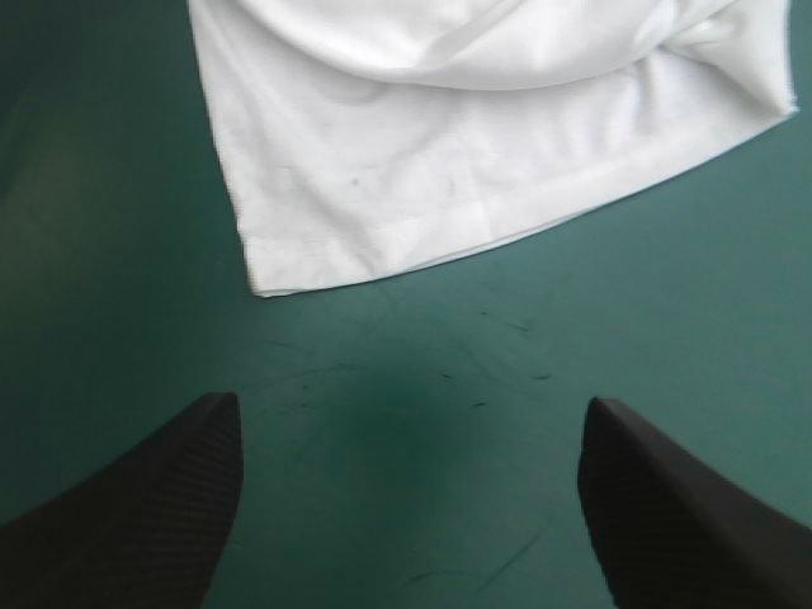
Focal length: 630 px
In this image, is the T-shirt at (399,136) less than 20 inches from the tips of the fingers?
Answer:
Yes.
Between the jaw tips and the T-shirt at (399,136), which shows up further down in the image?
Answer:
The jaw tips.
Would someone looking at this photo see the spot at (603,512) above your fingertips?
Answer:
No.
